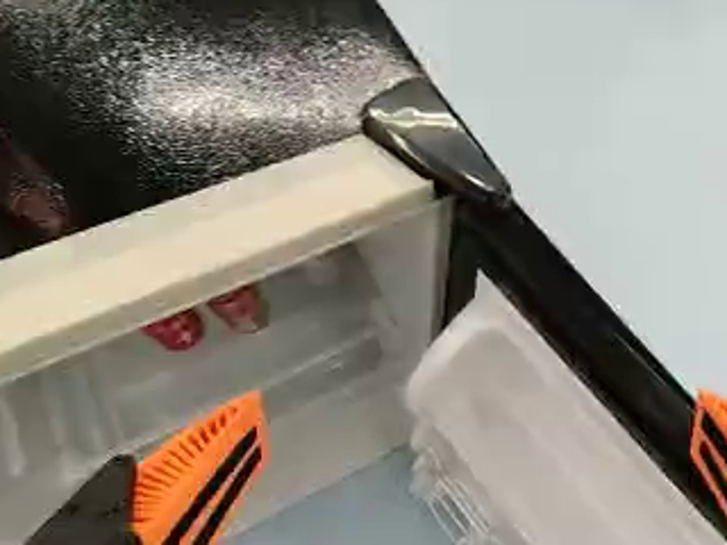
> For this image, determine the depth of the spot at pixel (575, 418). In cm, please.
28.7
